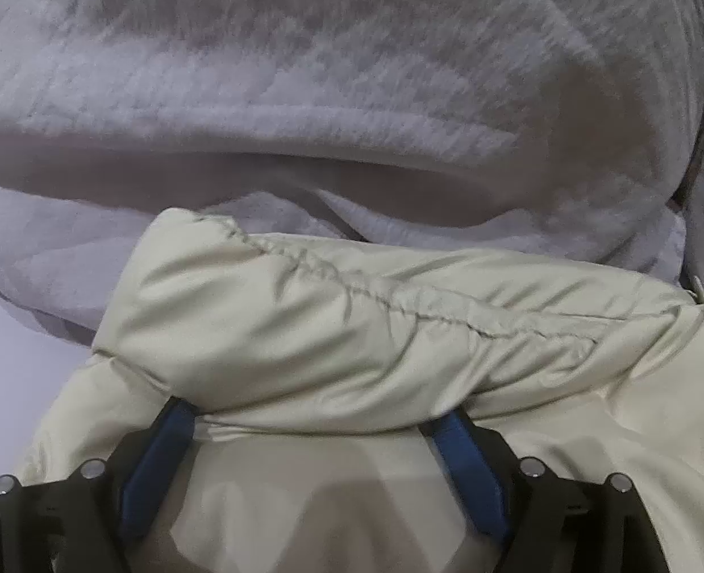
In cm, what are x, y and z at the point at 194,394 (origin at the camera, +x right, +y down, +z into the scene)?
(-4.6, 3.2, 9.3)

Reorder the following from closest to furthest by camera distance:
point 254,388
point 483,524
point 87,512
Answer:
point 87,512
point 483,524
point 254,388

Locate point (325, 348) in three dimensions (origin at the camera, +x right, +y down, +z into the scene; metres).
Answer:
(-0.007, 0.017, 0.095)

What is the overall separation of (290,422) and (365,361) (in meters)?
0.029

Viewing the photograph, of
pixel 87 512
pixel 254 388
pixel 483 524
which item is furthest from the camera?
pixel 254 388

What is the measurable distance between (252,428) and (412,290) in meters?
0.066

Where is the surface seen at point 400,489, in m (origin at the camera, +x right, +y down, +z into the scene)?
(0.016, 0.059, 0.090)

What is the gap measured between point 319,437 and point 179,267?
0.067m

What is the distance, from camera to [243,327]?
0.295 ft

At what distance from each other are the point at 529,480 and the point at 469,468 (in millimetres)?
20

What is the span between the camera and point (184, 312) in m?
0.089

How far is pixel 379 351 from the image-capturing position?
3.84 inches

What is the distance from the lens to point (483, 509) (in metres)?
0.072

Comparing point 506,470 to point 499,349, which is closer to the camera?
point 506,470

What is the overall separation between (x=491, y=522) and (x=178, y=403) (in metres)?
0.093

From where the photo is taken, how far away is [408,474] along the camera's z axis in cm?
9.4

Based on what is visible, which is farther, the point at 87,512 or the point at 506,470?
the point at 506,470

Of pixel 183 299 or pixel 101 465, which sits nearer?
pixel 101 465

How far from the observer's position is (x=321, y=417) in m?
0.098

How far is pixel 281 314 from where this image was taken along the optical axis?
3.63 inches

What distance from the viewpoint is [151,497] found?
6.5cm

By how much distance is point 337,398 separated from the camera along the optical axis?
98 mm

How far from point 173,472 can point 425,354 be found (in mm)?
81
